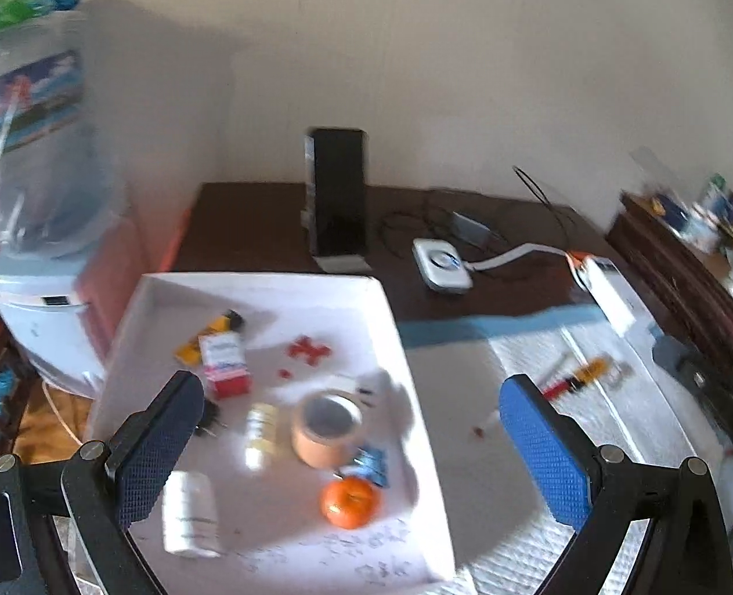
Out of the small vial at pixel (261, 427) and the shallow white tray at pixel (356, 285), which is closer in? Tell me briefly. The small vial, I think.
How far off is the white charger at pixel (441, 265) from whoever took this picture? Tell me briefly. 18.2 inches, roughly.
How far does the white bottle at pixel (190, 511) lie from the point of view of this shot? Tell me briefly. About 7.0 inches.
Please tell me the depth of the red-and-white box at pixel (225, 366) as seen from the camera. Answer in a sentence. Its depth is about 10.7 inches.
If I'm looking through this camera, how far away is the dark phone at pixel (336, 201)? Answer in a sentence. It's roughly 16.7 inches from the lens.
